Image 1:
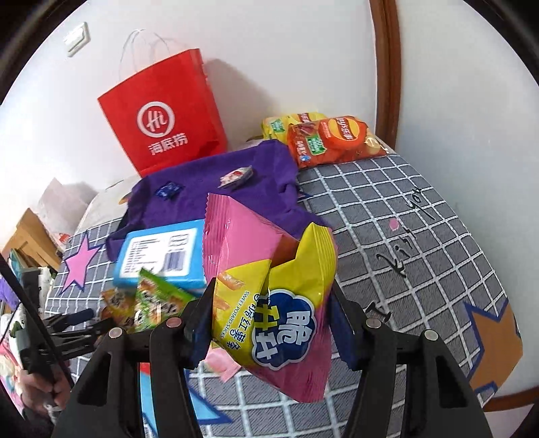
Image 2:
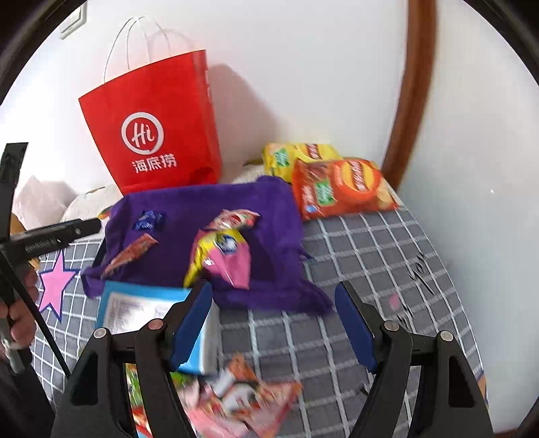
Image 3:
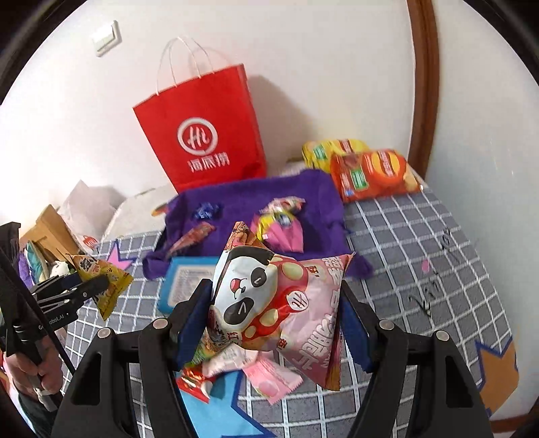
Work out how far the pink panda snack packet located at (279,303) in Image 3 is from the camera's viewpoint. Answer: 3.6 in
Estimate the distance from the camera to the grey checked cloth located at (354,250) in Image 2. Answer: 11.9 in
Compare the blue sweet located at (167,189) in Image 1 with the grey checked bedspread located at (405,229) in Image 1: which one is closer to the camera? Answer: The grey checked bedspread
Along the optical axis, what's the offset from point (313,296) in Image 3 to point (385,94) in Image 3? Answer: 12.3 in
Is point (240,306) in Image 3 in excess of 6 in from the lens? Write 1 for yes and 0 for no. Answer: 0
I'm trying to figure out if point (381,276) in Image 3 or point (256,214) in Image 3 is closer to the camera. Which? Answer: Point (381,276) in Image 3
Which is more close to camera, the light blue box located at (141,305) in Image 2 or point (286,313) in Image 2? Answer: The light blue box located at (141,305) in Image 2
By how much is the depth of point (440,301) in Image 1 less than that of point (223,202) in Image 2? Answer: 7.1 in
